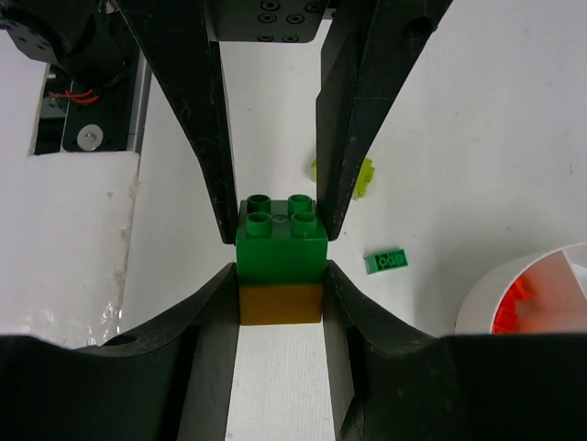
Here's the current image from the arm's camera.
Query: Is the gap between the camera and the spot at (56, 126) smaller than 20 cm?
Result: No.
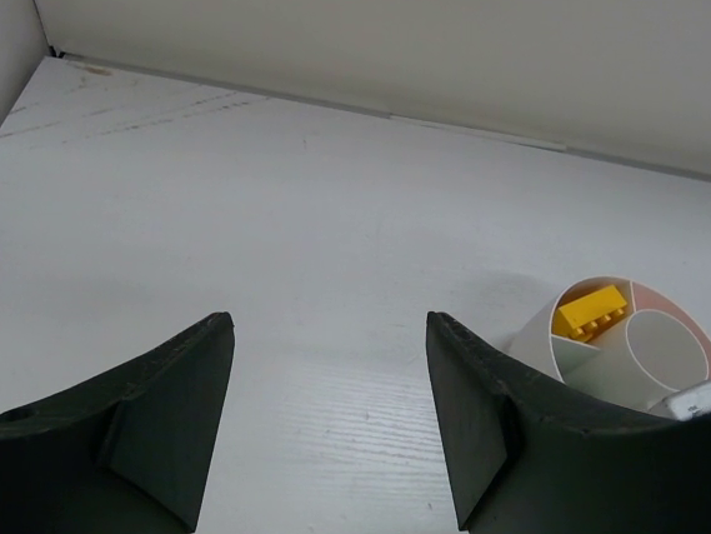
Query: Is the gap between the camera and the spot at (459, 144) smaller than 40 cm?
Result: No.
